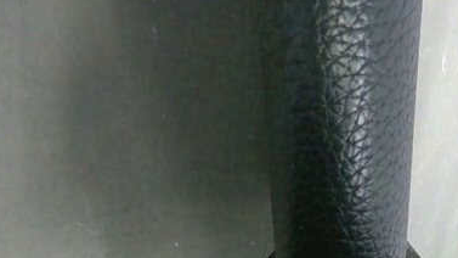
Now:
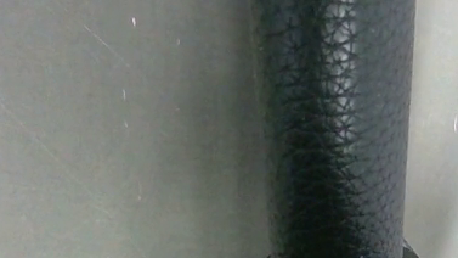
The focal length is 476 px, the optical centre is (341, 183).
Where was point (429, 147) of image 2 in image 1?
[422, 83]
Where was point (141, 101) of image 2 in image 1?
[169, 5]
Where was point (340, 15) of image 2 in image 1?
moved
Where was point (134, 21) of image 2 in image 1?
out of view
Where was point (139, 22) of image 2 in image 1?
out of view
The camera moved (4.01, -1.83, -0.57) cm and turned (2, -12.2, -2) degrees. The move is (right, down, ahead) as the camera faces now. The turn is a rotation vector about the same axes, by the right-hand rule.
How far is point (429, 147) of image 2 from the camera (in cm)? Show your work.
Match in image 1: (422, 83)
Lens distortion: small
With the camera's turn undone = (422, 83) rotated by (-2, 12.2, 2) degrees = (534, 99)
Parallax in x = 534 - 429 = 105 px
Pixels from centre = 534 - 341 = 193 px
Depth = (focal length × move right - pixels from centre × move ahead) / parallax = (476 × 4.01 - 193 × (-0.57)) / 105 = (1908.76 - (-110.01)) / 105 = 2018.77 / 105 = 19.2 cm
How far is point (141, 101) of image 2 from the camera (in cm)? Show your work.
Match in image 1: (169, 5)
Lens distortion: small
With the camera's turn undone = (169, 5) rotated by (-2, 12.2, 2) degrees = (284, 28)
Parallax in x = 284 - 141 = 143 px
Pixels from centre = 284 - 341 = -57 px
Depth = (focal length × move right - pixels from centre × move ahead) / parallax = (476 × 4.01 - (-57) × (-0.57)) / 143 = (1908.76 - 32.49) / 143 = 1876.27 / 143 = 13.1 cm
